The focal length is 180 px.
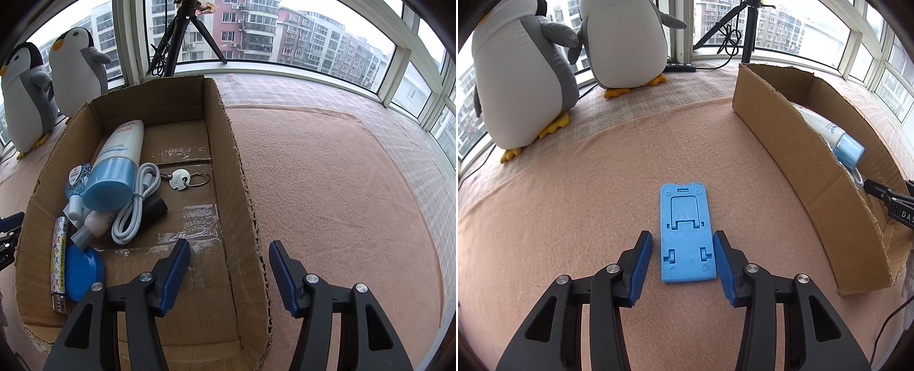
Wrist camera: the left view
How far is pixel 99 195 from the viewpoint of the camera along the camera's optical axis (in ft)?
0.32

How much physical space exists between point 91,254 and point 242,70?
43.1 centimetres

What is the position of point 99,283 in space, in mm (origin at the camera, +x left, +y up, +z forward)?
(67, -44, 65)

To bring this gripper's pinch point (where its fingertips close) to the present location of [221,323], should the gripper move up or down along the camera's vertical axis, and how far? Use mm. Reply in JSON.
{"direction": "down", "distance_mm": 52}

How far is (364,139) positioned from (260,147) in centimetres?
21.4

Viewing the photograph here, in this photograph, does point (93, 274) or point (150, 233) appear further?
point (150, 233)

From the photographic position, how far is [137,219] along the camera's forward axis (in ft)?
0.38

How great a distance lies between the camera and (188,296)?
112mm

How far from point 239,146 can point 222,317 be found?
16.8 centimetres

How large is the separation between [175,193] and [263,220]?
81mm

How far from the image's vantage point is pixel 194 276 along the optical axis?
4.71 inches

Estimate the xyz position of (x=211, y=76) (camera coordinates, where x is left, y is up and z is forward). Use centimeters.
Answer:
(3.8, 26.5, 31.9)

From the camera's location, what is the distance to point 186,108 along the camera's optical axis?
0.20m

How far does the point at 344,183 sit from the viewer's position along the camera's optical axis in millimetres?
177

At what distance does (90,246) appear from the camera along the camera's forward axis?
108 millimetres

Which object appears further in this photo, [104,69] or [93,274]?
[104,69]

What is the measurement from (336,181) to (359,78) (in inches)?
21.40

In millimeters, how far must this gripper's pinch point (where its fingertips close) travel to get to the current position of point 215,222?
25

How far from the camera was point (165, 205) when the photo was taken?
0.449 ft

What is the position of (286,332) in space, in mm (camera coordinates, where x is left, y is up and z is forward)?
(-43, -101, 100)

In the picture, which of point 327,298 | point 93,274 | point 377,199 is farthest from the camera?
point 377,199

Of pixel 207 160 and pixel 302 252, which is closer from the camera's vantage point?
pixel 302 252

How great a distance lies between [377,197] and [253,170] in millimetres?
170

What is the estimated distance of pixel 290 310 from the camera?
66 millimetres

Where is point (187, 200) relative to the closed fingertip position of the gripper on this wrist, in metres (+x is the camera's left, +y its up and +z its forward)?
(0.037, 0.034, 0.023)

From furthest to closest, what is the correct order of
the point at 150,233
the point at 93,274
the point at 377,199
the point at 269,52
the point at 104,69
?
the point at 269,52
the point at 104,69
the point at 377,199
the point at 150,233
the point at 93,274

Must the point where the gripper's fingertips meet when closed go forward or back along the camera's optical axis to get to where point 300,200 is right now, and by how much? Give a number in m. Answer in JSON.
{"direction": "forward", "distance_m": 0.032}
